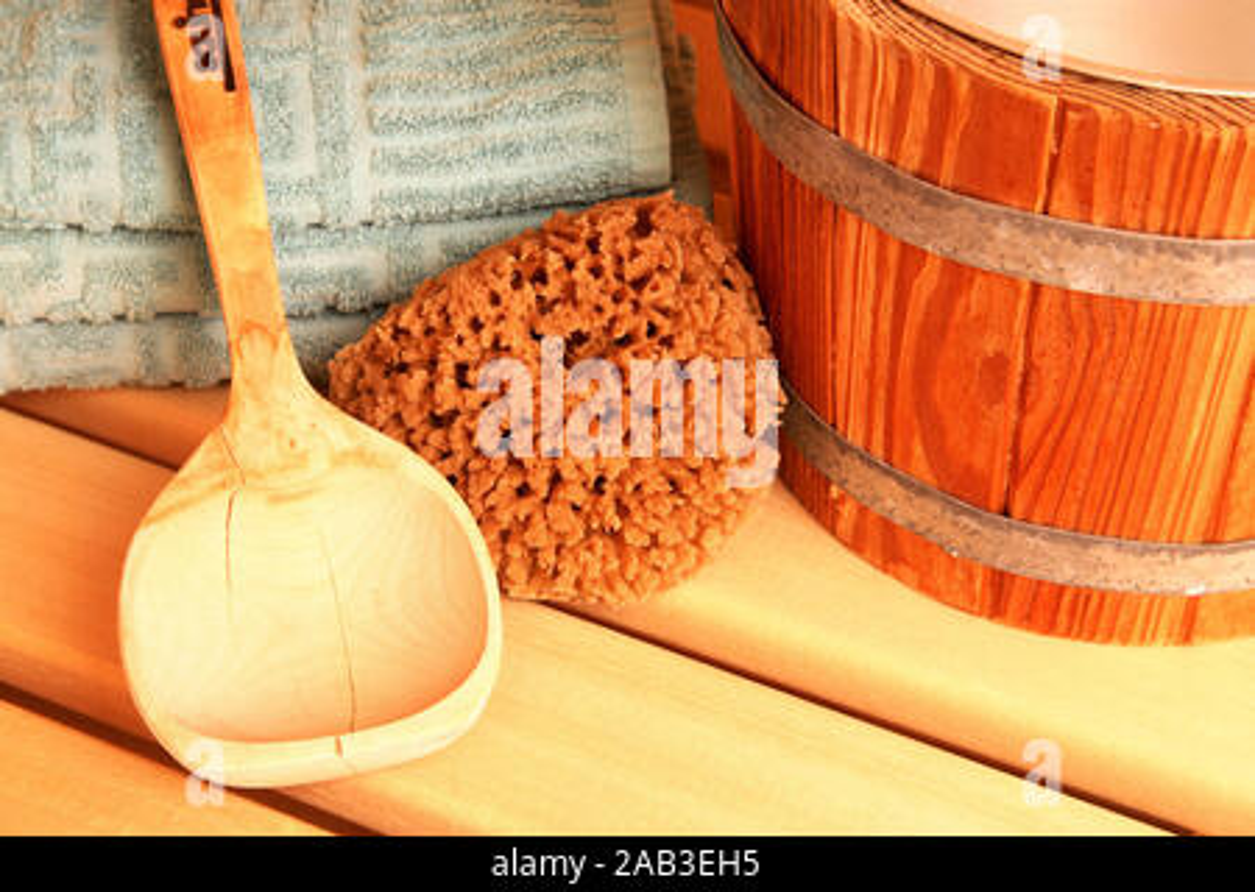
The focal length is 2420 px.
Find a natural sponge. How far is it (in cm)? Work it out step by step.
Position in the image: (567, 324)
Edge pixels: (350, 347), (773, 441)
Apparent size = √((773 − 350)² + (441 − 347)²) = 433 px
Actual size ≈ 13.0 cm
Distance = focal length × actual size ÷ apparent size = 2420 × 13.0 ÷ 433 = 72.7 cm
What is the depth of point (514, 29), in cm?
77.3
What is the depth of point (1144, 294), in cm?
65.0
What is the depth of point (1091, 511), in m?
0.702
